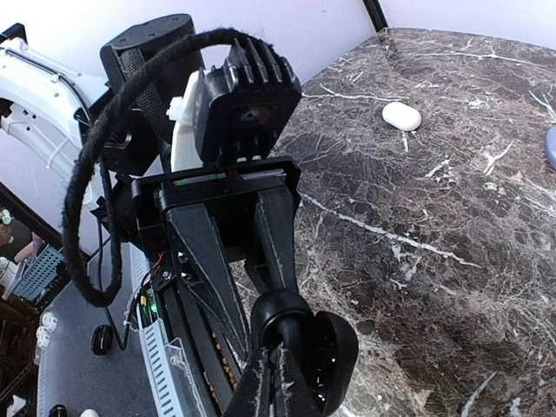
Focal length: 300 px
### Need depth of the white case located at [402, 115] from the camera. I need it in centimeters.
37.1 centimeters

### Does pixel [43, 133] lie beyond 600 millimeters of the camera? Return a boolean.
False

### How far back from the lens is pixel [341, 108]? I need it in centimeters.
49.8 centimeters

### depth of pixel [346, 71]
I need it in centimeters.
58.6 centimeters

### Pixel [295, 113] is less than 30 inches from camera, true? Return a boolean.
True

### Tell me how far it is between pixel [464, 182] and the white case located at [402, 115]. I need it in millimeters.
136 millimeters

